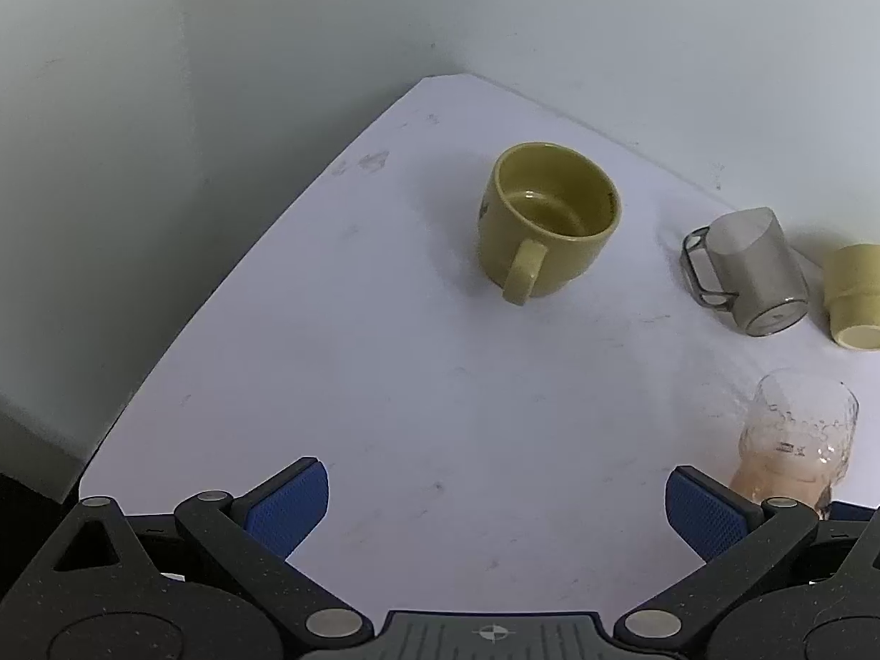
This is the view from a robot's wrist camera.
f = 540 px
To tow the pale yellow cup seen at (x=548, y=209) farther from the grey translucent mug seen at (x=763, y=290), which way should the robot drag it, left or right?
Left
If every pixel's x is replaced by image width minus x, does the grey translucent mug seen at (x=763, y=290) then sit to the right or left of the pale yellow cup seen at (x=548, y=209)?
Left
